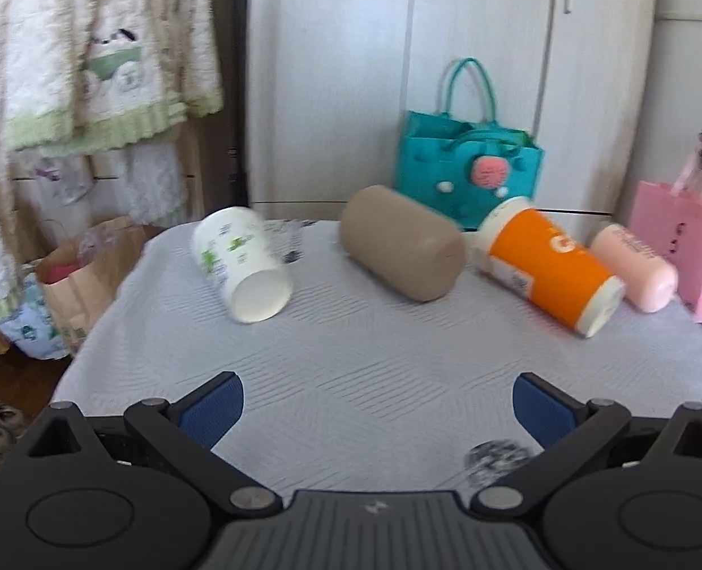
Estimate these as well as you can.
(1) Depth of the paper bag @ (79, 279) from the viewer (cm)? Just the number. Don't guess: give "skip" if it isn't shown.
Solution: 81.8
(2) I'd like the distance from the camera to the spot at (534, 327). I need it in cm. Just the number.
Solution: 34.8
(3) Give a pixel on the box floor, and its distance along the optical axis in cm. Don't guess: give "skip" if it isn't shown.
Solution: skip
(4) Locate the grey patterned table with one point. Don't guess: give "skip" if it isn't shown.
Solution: (369, 370)
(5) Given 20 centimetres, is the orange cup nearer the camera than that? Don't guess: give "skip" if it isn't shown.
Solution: No.
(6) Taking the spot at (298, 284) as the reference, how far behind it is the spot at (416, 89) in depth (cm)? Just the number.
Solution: 50.6
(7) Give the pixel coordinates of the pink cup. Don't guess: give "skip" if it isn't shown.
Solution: (634, 268)
